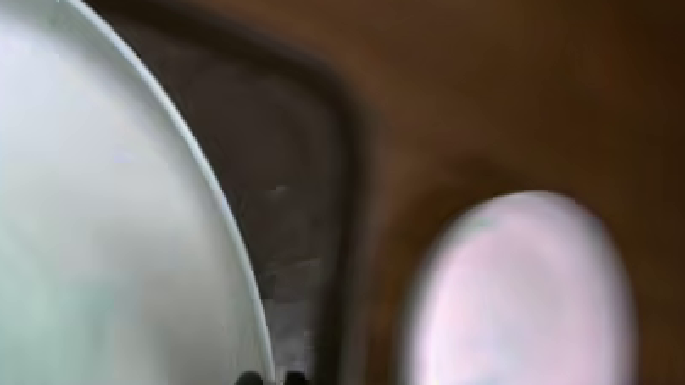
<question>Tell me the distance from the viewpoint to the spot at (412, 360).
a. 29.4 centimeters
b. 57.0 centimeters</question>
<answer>a</answer>
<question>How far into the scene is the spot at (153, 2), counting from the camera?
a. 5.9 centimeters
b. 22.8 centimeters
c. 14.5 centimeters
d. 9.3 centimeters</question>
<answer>b</answer>
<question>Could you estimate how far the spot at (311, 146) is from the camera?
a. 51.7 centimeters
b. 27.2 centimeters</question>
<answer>b</answer>
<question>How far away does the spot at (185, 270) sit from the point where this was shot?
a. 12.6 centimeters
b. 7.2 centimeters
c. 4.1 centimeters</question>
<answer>a</answer>
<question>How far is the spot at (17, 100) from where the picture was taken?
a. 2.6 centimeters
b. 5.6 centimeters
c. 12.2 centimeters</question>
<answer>c</answer>
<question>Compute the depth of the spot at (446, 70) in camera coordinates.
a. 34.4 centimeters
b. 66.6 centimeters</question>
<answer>a</answer>
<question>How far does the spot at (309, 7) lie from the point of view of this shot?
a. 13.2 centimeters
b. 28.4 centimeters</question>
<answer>b</answer>
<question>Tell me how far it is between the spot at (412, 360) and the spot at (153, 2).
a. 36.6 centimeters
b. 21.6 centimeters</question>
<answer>b</answer>
